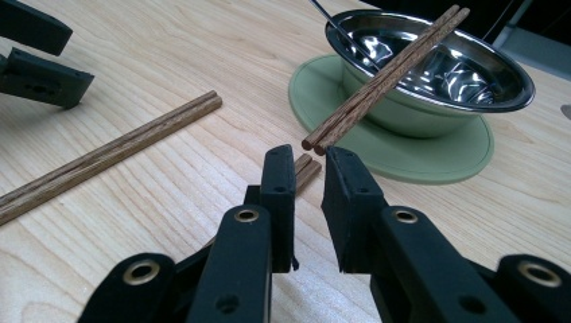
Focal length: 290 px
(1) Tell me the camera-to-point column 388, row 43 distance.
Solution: From where the picture was taken, point column 388, row 43 is about 24.3 centimetres away.
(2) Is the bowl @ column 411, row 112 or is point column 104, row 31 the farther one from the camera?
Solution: Of the bowl @ column 411, row 112 and point column 104, row 31, the one with the larger depth is point column 104, row 31.
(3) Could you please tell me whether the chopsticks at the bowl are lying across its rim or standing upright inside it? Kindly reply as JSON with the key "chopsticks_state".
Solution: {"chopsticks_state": "lying across the rim"}
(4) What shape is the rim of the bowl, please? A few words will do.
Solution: Round, like a circle
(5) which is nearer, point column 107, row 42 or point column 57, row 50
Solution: Of the two, point column 107, row 42 and point column 57, row 50, the one nearest the camera is point column 57, row 50.
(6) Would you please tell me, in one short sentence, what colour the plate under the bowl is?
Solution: The plate is green.
